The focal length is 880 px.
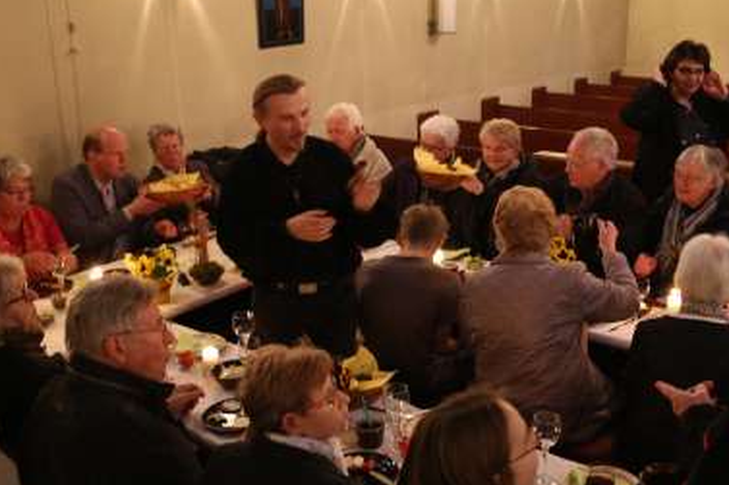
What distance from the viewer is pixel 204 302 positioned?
14.1ft

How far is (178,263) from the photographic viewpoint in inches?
186

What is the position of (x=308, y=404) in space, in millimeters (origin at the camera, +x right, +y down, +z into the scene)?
(-130, 381, 2079)

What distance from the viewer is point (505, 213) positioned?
10.3 feet

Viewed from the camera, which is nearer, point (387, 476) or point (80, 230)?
point (387, 476)

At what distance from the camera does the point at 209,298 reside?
4314mm

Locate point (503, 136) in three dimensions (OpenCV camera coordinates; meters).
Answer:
(0.79, -0.60, 4.90)

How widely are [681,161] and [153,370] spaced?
2.72 m

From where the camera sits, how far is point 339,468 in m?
2.14

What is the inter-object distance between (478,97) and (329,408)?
288 inches

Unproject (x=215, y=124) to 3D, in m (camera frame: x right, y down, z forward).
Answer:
(-1.06, -0.84, 6.36)

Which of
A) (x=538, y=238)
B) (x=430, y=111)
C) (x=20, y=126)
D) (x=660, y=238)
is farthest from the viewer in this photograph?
(x=430, y=111)

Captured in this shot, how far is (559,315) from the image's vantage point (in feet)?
10.3

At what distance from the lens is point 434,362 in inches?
140

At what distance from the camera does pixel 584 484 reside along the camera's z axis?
250 cm

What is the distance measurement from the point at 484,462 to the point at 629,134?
6.50 m

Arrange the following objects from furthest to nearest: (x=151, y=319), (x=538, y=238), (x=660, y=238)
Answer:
(x=660, y=238), (x=538, y=238), (x=151, y=319)

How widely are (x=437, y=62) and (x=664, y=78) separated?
10.9 feet

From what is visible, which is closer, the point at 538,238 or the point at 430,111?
the point at 538,238

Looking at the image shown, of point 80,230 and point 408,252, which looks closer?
point 408,252

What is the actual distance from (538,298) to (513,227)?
0.27 m

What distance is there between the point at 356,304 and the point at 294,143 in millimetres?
715

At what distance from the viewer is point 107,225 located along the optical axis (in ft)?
16.3
